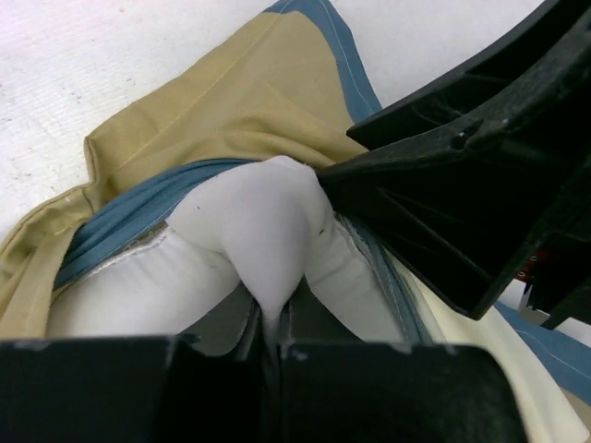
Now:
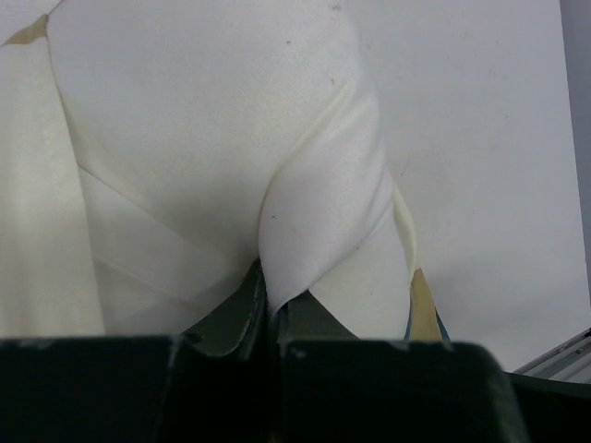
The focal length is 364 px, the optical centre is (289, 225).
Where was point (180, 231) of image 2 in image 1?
out of view
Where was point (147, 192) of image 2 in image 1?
out of view
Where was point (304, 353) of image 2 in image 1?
on the gripper
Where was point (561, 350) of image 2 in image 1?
out of view
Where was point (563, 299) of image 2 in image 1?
out of view
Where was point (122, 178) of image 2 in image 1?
out of view
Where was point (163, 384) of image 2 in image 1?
on the gripper
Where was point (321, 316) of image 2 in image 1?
on the gripper
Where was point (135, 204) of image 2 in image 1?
out of view
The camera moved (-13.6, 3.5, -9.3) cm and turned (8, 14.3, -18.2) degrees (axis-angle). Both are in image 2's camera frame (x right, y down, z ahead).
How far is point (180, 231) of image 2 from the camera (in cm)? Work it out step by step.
Match in image 1: out of view, so can't triangulate
Depth ≈ 17.3 cm
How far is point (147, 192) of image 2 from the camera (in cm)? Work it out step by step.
Match in image 1: out of view, so can't triangulate
Depth ≈ 16.4 cm
